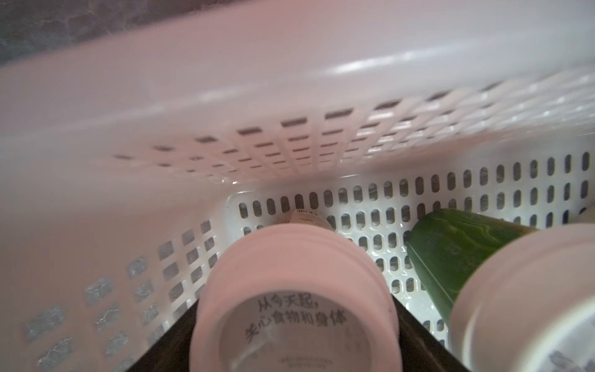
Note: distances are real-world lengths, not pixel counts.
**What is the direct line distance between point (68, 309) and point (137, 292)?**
~0.02 m

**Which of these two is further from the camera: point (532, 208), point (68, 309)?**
Point (532, 208), by depth.

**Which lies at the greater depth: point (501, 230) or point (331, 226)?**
Point (331, 226).

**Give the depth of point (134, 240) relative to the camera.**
The camera is 0.09 m from point (134, 240).

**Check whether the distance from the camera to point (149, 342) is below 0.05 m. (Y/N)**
N

